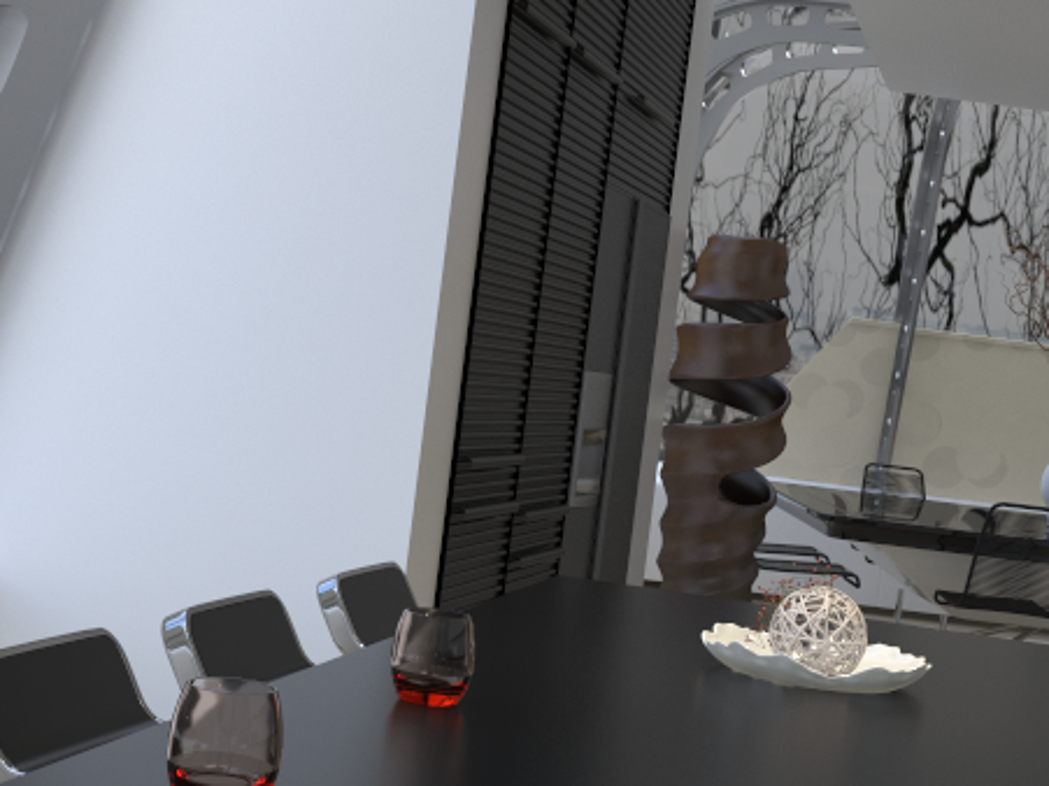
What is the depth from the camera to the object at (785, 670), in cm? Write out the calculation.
Edge pixels: (700, 636), (928, 669)
Physical size across the line of sight ≈ 33.6 cm
Size in pixels = sqrt((928 - 700)^2 + (669 - 636)^2) = 230 px
Focal length ≈ 2060 px
Distance = focal length * physical size / size in pixels = 2060 * 33.6 / 230 = 300.9 cm
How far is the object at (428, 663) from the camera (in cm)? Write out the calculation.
Edge pixels: (432, 608), (432, 706)
Physical size across the line of sight ≈ 11.4 cm
Size in pixels = 706 - 608 = 98 px
Distance = focal length * physical size / size in pixels = 2060 * 11.4 / 98 = 239.6 cm
